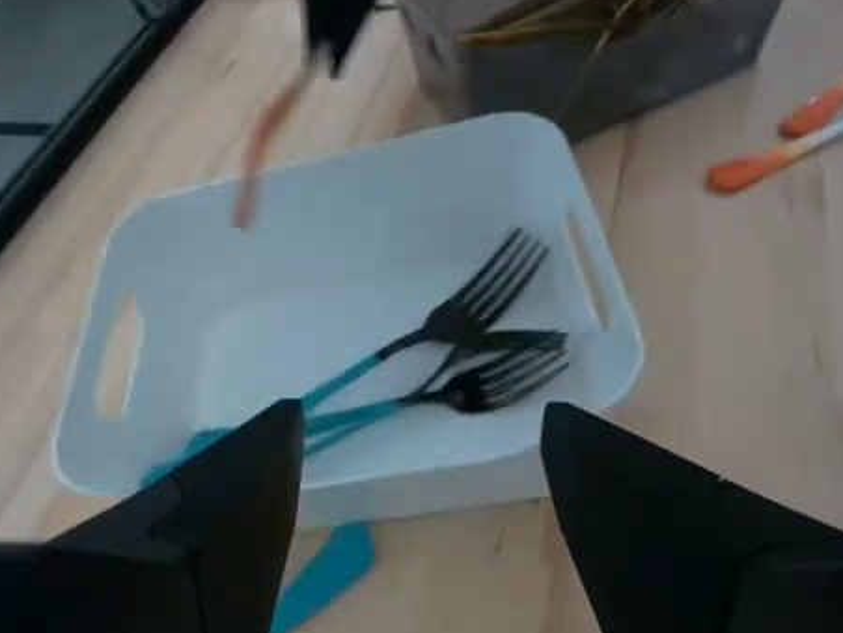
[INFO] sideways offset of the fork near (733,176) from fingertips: Right: 6.6in.
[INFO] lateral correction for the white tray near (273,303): Left.
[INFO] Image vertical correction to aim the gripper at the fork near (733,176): Up.
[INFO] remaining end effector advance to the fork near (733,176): 8.4in.
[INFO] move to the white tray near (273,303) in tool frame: Left: 2.6in, down: 1.6in, forward: 8.2in.
